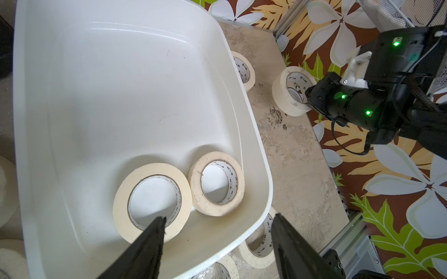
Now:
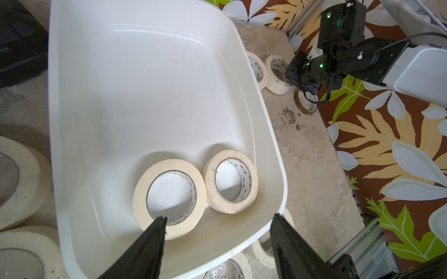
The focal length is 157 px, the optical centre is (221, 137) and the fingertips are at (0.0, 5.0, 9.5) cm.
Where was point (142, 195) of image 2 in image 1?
[123, 202]
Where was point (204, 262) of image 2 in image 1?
[191, 267]
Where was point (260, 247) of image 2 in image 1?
[247, 248]
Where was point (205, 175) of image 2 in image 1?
[190, 178]
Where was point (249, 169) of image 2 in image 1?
[235, 170]
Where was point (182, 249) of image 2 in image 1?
[168, 255]
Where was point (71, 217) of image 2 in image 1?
[40, 226]
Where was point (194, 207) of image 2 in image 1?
[179, 211]
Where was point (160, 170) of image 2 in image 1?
[143, 175]
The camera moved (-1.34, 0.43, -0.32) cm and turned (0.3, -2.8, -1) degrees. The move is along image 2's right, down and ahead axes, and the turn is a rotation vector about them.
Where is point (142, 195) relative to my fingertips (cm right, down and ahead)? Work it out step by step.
Same point in image 1: (123, 202)
Lens distortion: small
With the camera's turn undone = (123, 202) rotated by (-0.3, 2.8, 1) degrees = (132, 199)
Parallax in x = 132 − 142 = -10 px
Pixels from centre = 132 − 221 = -89 px
Depth = (focal length × move right − pixels from centre × move ahead) ÷ parallax = (157 × (-1.34) − (-89) × (-0.32)) ÷ (-10) = (-210.38 − 28.48) ÷ (-10) = -238.86 ÷ (-10) = 23.9 cm
Right of the camera ≈ -12.1 cm
Down from the camera ≈ 8.4 cm
From the fingertips = (right, down, depth) − fingertips = (-12.1, 8.4, 23.9) − (0.0, 5.0, 9.5) = (-12.1, 3.4, 14.4) cm
Between the fingers? no
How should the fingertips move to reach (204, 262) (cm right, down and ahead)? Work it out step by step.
Same point in image 1: (191, 267)
Lens distortion: small
With the camera's turn undone = (191, 267) rotated by (-0.3, 2.8, 1) degrees = (197, 267)
Parallax in x = 197 − 204 = -7 px, too small to triangulate
Estimated depth ≈ 20.2 cm
Right of the camera ≈ -2.3 cm
Down from the camera ≈ 15.2 cm
From the fingertips = (right, down, depth) − fingertips = (-2.3, 15.2, 20.2) − (0.0, 5.0, 9.5) = (-2.3, 10.2, 10.7) cm
Between the fingers? no
